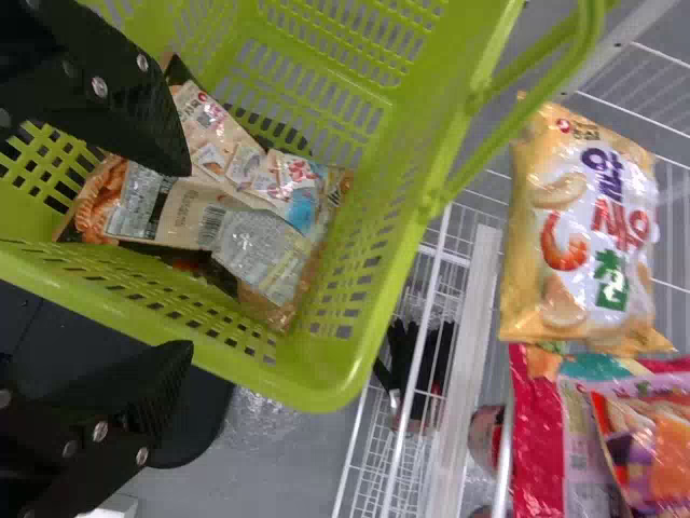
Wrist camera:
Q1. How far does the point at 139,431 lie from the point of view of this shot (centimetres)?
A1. 12.9 centimetres

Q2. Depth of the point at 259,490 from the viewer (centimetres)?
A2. 95.8 centimetres

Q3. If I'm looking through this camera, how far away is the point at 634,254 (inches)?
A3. 15.1 inches

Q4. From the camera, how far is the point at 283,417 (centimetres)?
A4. 99.1 centimetres

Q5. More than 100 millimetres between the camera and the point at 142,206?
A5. Yes

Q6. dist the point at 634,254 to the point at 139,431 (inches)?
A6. 16.4 inches

